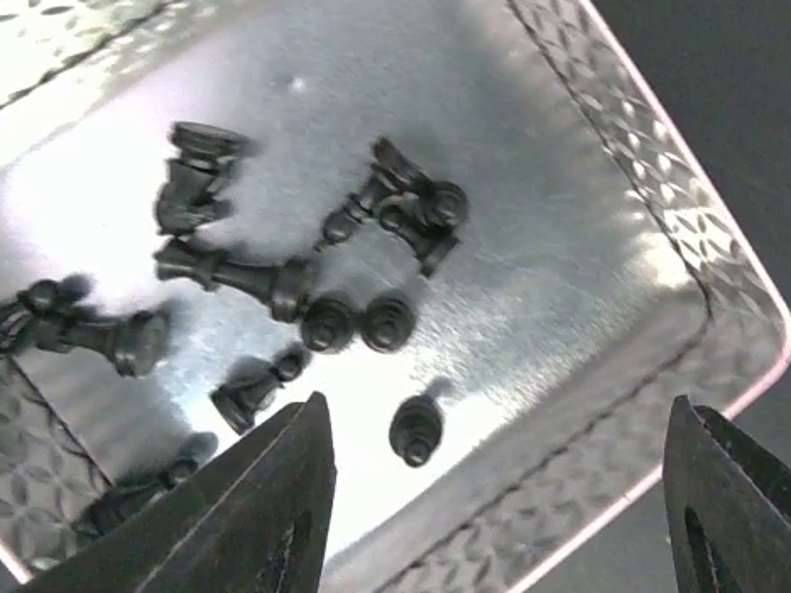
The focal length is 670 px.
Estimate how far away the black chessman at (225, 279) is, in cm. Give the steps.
True size ~ 4.0 cm
Edge pixels: (155, 269), (309, 292)
Size in the image = sqrt((309 - 155)**2 + (292 - 269)**2) = 156 px
Distance = focal length * true size / size in the image = 670 * 4.0 / 156 = 17.2 cm
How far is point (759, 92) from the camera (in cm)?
21.7
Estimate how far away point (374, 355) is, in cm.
19.2
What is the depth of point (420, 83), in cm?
19.4
